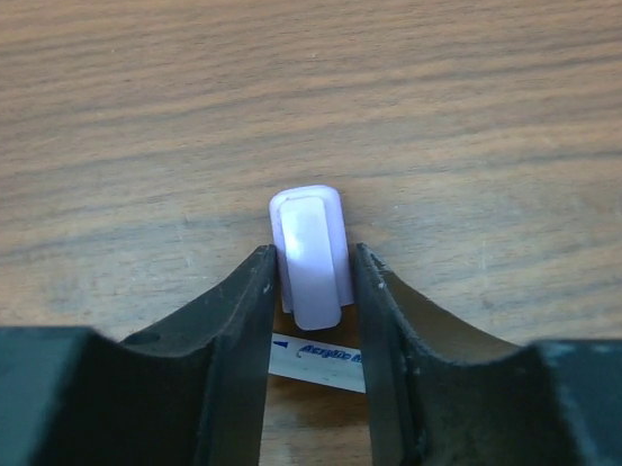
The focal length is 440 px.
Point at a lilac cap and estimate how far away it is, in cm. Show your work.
Position in the image: (309, 247)
Edge pixels: (303, 187), (322, 329)
Span in pixels = √((322 - 303)² + (329 - 187)²) = 143 px
Physical span ≈ 4.5 cm
Depth = focal length × physical span / span in pixels = 440 × 4.5 / 143 = 13.8 cm
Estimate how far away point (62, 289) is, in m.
0.15
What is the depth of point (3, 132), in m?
0.16
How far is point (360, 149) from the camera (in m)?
0.16
